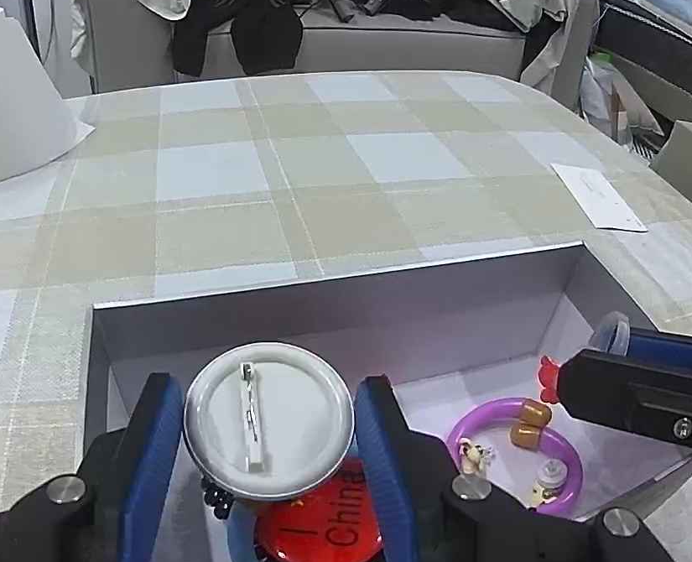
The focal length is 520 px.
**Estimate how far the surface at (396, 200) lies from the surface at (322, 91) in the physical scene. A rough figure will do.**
Best guess: 20 centimetres.

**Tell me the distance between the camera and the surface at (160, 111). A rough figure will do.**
Close to 41 centimetres.

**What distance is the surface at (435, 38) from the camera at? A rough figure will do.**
That's 113 centimetres.

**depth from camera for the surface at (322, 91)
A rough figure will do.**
Roughly 47 centimetres.

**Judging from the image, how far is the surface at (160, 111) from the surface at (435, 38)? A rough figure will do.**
Close to 93 centimetres.

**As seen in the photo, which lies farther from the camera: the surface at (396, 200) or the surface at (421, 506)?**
The surface at (396, 200) is more distant.

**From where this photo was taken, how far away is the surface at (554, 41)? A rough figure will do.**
About 120 centimetres from the camera.

